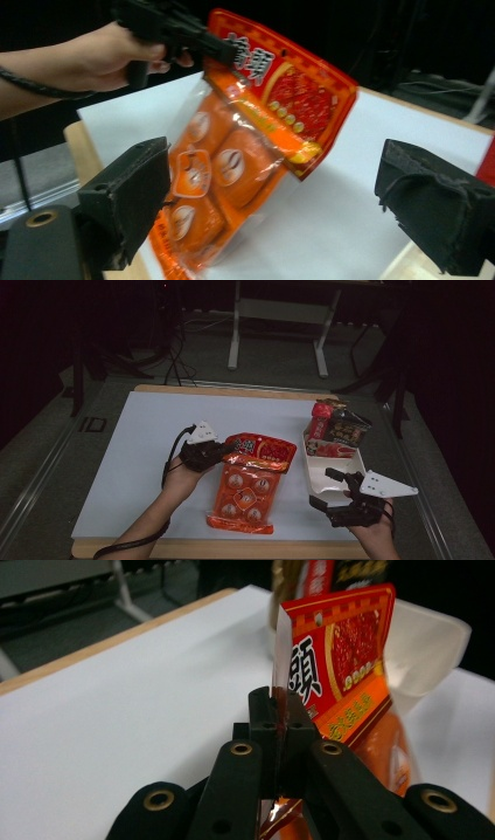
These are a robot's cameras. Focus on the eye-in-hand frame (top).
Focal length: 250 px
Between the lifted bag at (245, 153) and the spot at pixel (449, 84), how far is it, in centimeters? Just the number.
221.1
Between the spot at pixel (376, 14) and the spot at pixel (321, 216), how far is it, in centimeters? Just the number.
145.1
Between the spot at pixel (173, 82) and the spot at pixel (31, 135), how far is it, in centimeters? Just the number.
101.5
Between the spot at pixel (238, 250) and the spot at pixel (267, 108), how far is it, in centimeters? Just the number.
15.1
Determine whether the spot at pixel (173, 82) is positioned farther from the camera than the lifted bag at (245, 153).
yes
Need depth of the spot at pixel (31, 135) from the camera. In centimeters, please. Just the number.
119.6
